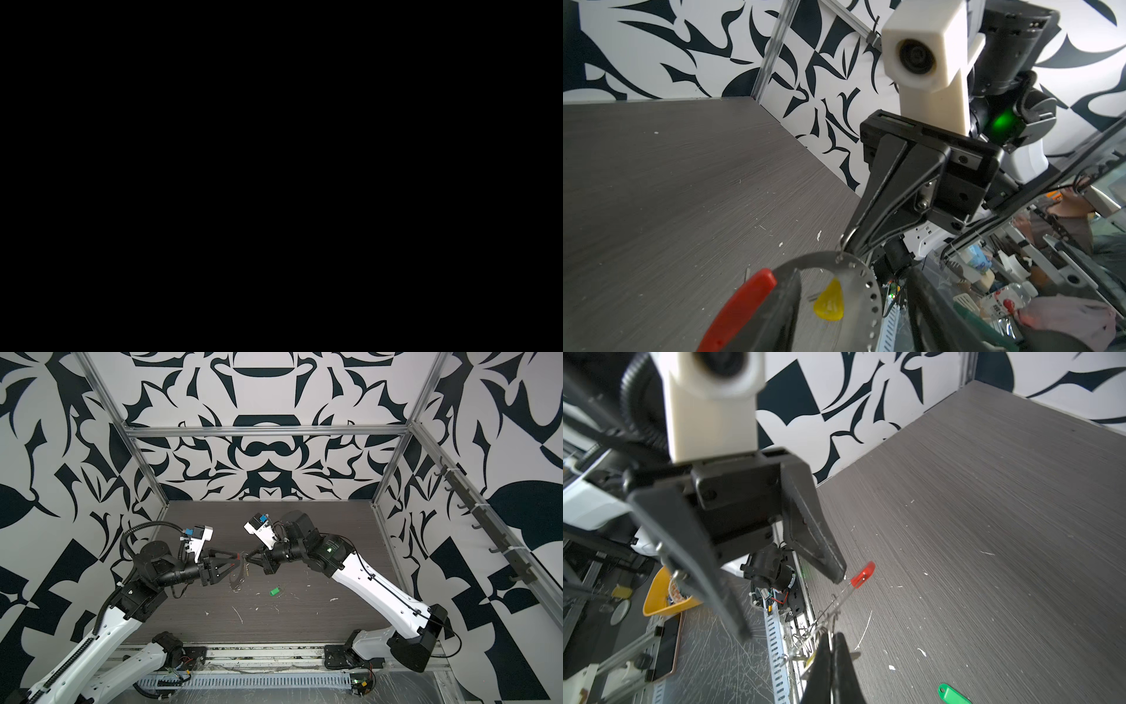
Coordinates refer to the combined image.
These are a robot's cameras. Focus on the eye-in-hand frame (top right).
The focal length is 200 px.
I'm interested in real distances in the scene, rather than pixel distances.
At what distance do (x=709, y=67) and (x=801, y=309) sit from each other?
0.71 m

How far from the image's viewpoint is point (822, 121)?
0.82 metres

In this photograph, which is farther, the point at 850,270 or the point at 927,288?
the point at 850,270

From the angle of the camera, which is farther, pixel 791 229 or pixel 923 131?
pixel 791 229

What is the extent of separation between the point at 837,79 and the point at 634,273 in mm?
705

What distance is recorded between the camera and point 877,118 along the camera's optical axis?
0.17 m

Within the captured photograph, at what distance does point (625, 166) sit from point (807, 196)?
399mm

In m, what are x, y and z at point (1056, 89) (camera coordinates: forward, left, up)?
(0.555, -0.580, 0.208)

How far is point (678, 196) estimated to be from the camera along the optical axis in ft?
1.32

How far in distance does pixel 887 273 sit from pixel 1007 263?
1.05 m

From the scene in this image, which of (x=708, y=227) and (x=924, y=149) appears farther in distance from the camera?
(x=708, y=227)

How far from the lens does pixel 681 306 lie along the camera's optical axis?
0.988 feet

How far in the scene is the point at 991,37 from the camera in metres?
0.15

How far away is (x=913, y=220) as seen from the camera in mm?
149

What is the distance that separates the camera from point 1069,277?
22.60 inches

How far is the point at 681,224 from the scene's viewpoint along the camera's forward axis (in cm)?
37.3

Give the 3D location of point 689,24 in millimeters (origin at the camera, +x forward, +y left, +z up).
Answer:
(518, 430, 356)
